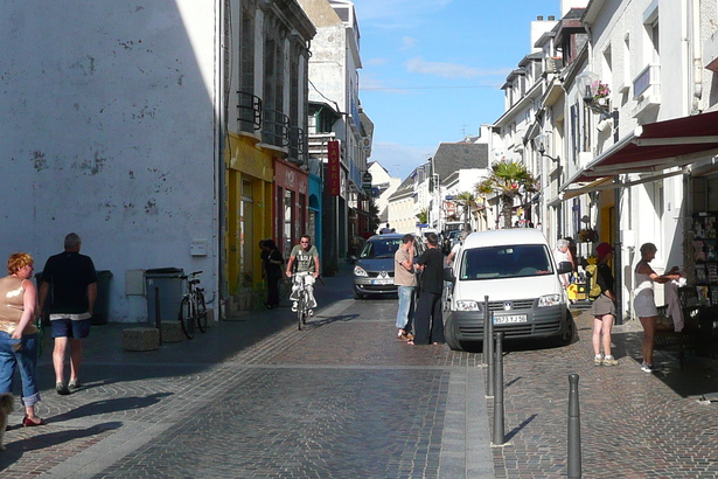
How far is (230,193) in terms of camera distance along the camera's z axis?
24.1 meters

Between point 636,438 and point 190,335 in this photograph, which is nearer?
point 636,438

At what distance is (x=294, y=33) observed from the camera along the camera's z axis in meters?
31.6

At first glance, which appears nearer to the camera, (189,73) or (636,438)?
(636,438)

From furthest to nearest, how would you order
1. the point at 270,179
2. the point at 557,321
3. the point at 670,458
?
1. the point at 270,179
2. the point at 557,321
3. the point at 670,458

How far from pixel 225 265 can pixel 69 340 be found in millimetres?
10759

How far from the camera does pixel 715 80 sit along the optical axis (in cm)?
1307

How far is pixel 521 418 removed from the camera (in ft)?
32.6

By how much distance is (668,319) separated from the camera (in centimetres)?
1351

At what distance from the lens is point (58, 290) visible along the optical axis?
12.0m

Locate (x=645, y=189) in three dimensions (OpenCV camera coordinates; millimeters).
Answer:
(5264, -913, 19029)

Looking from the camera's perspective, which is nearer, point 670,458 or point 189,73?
point 670,458

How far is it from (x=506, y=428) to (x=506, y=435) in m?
0.35

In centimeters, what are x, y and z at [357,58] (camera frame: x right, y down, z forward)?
(-6, -1191, 6877)

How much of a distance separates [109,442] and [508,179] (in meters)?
37.7

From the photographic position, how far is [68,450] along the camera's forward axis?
897 cm

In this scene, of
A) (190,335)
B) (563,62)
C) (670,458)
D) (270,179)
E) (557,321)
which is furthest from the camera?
(563,62)

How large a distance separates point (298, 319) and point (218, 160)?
3.77 meters

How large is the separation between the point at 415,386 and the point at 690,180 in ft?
17.1

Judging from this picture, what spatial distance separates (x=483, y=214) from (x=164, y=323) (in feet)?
170

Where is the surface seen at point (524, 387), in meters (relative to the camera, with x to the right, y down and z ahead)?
(1.90, 1.69, 12.01)

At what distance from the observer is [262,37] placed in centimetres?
2692

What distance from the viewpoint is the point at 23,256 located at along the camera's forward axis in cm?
986
